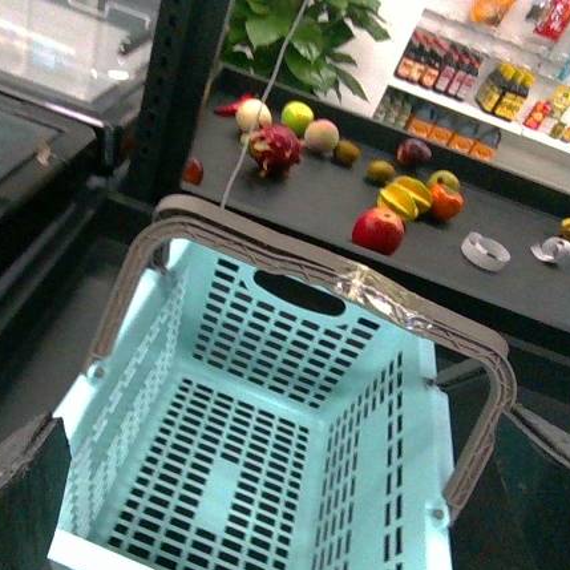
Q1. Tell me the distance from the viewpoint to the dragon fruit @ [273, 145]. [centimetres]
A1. 113.9

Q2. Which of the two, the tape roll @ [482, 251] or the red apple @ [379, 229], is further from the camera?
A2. tape roll

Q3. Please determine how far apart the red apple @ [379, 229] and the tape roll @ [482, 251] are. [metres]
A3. 0.322

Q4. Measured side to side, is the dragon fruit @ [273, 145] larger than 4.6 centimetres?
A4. Yes.

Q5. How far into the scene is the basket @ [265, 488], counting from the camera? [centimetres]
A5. 58.9

